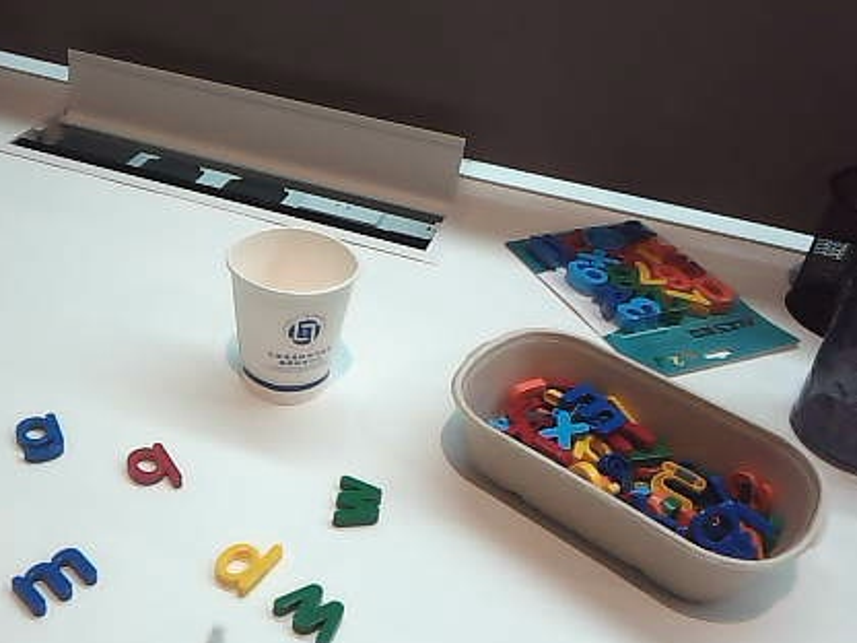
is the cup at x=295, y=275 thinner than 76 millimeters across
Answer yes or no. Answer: Yes.
